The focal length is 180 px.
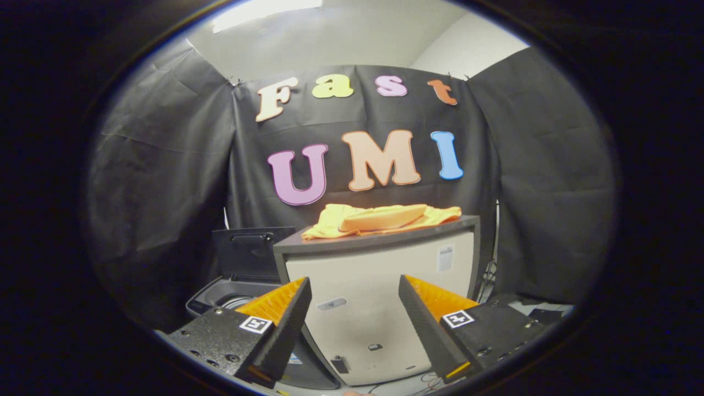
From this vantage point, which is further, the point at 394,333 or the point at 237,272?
the point at 237,272

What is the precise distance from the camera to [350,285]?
26.8cm

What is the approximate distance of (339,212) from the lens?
1.380 ft

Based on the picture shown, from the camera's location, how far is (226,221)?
71.6 cm

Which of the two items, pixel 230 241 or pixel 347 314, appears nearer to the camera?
pixel 347 314

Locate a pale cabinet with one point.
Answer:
(374, 308)

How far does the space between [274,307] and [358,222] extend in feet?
0.699

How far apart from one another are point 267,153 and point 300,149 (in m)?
0.190

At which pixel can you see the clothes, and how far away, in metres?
(379, 218), 0.288 metres

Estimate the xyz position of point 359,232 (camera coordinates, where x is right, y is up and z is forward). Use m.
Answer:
(0.006, -0.051, 0.291)

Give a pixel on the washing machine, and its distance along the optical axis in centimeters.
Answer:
(219,297), 42.0 centimeters

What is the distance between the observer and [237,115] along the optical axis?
0.733 meters

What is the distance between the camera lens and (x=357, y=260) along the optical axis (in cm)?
26.9

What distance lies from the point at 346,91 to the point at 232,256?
3.323ft

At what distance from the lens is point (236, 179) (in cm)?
72.6

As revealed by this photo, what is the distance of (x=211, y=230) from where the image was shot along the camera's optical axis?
1.999ft

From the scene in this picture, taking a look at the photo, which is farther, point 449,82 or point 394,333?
point 449,82

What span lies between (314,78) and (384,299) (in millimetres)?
1168

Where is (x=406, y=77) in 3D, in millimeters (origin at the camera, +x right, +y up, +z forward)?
(296, 865, 766)

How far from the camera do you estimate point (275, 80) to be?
0.743 metres
